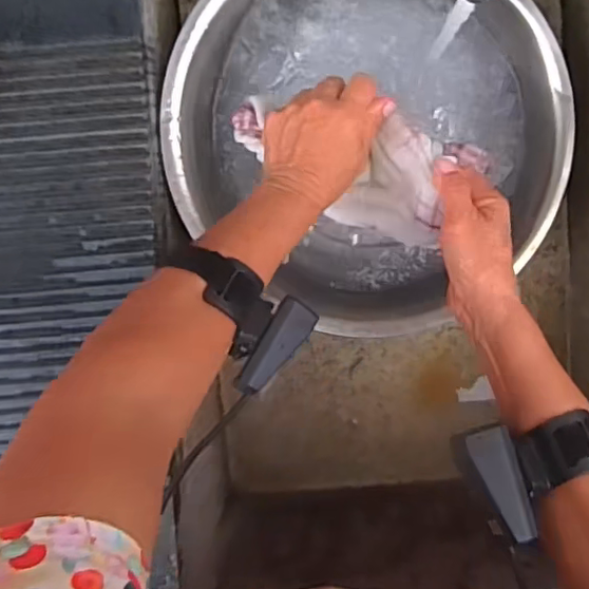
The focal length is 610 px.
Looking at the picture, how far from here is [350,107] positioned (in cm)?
45.1

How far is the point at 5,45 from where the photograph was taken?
525 millimetres

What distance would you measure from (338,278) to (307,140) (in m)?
0.182

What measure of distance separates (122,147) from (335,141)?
0.587 ft

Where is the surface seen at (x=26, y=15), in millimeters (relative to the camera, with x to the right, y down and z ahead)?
(-208, -227, 524)

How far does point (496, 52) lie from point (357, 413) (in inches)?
15.27

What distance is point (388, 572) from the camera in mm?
525

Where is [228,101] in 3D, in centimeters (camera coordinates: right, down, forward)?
(-5.4, -17.7, 56.5)

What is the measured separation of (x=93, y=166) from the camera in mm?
520

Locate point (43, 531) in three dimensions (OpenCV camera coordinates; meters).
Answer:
(-0.095, 0.093, 0.268)

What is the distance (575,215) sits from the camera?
58.2 cm

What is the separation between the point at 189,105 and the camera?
0.529 metres

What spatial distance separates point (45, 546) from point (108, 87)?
1.209 ft

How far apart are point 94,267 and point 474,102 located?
35.9 centimetres

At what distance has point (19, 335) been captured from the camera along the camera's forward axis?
21.22 inches

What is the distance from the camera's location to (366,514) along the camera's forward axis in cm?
62.2

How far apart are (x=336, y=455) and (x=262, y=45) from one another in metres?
0.417

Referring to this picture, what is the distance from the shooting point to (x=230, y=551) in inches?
23.18
